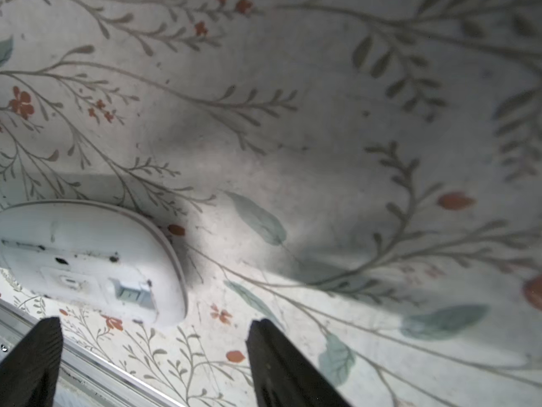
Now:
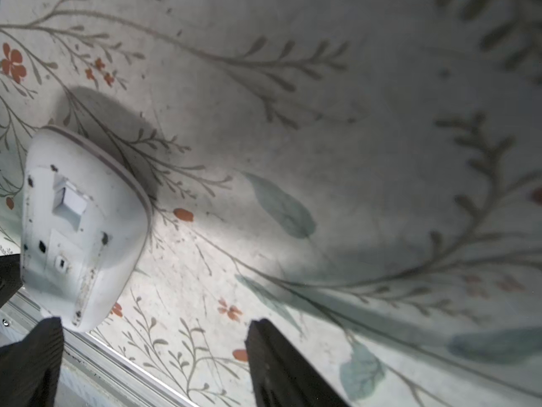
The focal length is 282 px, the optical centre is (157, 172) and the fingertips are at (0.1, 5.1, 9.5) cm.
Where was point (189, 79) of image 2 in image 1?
[177, 116]
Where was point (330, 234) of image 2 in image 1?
[298, 240]
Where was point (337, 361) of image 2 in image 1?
[315, 352]
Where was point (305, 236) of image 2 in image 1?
[279, 243]
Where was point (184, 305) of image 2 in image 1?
[180, 313]
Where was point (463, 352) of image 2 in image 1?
[411, 332]
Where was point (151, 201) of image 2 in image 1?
[147, 219]
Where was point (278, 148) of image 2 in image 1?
[252, 171]
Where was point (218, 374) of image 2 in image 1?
[214, 378]
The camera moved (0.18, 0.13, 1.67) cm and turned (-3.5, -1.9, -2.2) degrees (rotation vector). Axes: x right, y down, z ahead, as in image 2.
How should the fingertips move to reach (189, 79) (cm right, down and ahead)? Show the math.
Match in image 1: (177, 116)
Lens distortion: small
Without the rotation = (177, 116) rotated by (3.5, 1.9, 2.2) degrees = (189, 99)
Shift in y = 99 - 79 = 20 px
Pixels from centre = 99 - 172 = -73 px
Depth = (focal length · move down - pixels from centre · move ahead) / shift = (282 · 0.13 - (-73) · 1.67) / 20 = (36.66 - (-121.91)) / 20 = 158.57 / 20 = 7.9 cm
Right of the camera ≈ 0.9 cm
Down from the camera ≈ -2.4 cm
From the fingertips = (right, down, depth) - fingertips = (0.9, -2.4, 7.9) - (0.1, 5.1, 9.5) = (0.8, -7.5, -1.6) cm
Between the fingers? no
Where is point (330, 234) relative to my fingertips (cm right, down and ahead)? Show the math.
Match in image 1: (298, 240)
Lens distortion: small
Without the rotation = (298, 240) rotated by (3.5, 1.9, 2.2) degrees = (305, 229)
Shift in x = 305 - 330 = -25 px
Pixels from centre = 305 - 157 = 148 px
Depth = (focal length · move right - pixels from centre · move ahead) / shift = (282 · 0.18 - 148 · 1.67) / (-25) = (50.76 - 247.16) / (-25) = -196.4 / (-25) = 7.9 cm
Right of the camera = (x - centre x) · depth / focal length = (330 - 157) · 7.9 / 282 = 4.8 cm
Down from the camera = (y - centre y) · depth / focal length = (234 - 172) · 7.9 / 282 = 1.7 cm
From the fingertips = (right, down, depth) - fingertips = (4.8, 1.7, 7.9) - (0.1, 5.1, 9.5) = (4.7, -3.4, -1.6) cm
Between the fingers? no
